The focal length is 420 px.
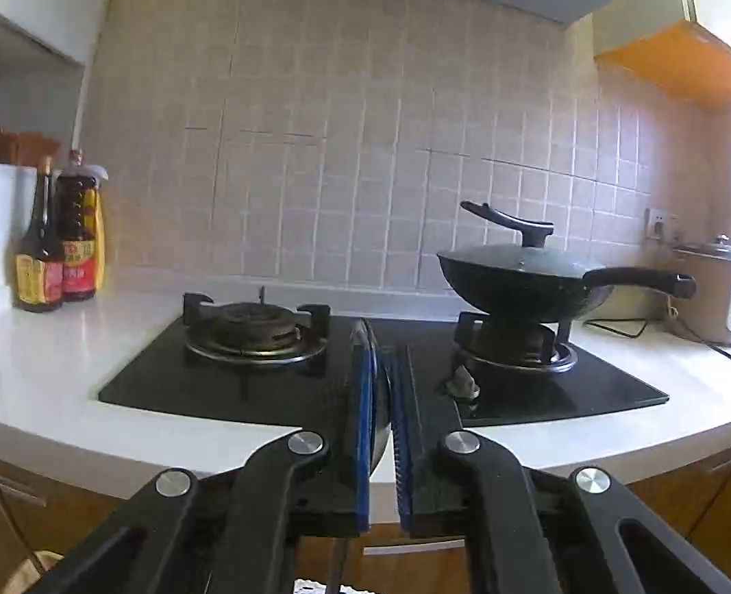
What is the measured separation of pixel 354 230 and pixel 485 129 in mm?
373

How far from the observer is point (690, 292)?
326 mm

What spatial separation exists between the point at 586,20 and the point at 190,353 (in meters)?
1.184

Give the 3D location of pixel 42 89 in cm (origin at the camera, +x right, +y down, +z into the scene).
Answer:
(-75.7, -45.3, 67.2)

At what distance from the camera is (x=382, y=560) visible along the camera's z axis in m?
0.362

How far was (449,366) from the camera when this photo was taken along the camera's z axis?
23.37 inches

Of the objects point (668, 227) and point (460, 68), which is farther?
point (668, 227)

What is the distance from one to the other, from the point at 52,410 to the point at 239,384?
221 millimetres

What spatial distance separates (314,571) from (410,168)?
2.496ft

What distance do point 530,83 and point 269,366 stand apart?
84.6cm

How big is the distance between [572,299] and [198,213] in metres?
0.723

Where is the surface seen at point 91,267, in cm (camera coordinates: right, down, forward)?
(-54.1, -4.6, 70.5)

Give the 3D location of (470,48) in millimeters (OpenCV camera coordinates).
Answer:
(236, -560, 818)

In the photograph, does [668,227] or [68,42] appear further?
[668,227]

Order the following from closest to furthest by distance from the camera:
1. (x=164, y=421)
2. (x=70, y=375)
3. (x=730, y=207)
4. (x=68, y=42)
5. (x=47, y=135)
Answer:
(x=164, y=421) → (x=70, y=375) → (x=68, y=42) → (x=47, y=135) → (x=730, y=207)

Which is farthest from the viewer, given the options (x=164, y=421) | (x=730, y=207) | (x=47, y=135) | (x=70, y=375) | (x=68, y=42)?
(x=730, y=207)

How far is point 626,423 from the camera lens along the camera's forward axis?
1.387 feet

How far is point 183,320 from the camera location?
2.006ft

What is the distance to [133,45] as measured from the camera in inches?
28.30

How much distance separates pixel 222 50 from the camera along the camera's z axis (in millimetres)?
754

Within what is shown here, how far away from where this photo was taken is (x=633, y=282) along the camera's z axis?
1.318ft

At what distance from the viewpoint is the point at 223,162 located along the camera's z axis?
0.810 m

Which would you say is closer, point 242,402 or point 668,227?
point 242,402
